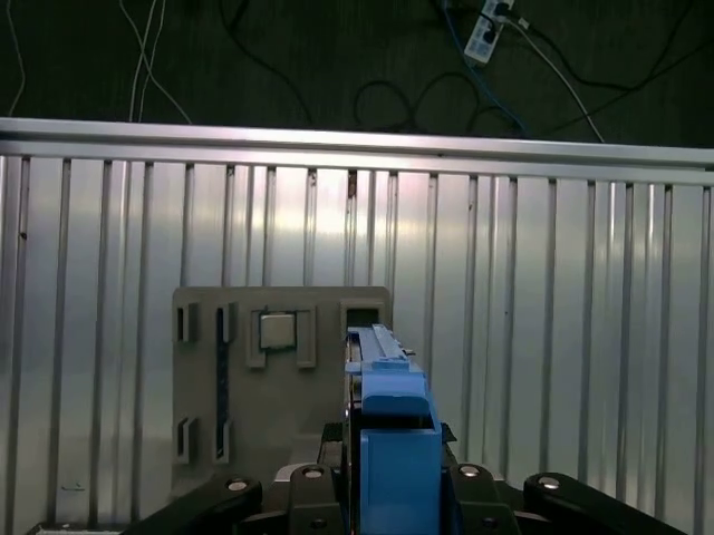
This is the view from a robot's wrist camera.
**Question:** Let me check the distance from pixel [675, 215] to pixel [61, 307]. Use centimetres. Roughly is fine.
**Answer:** 62 centimetres

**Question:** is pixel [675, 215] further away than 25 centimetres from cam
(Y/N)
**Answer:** Y

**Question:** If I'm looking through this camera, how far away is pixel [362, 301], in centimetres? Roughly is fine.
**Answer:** 41 centimetres

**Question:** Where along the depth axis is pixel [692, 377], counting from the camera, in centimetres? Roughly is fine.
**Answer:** 44 centimetres

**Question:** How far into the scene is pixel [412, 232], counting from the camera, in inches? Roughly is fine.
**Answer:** 17 inches

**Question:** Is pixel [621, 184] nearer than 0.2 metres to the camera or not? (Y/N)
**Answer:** N

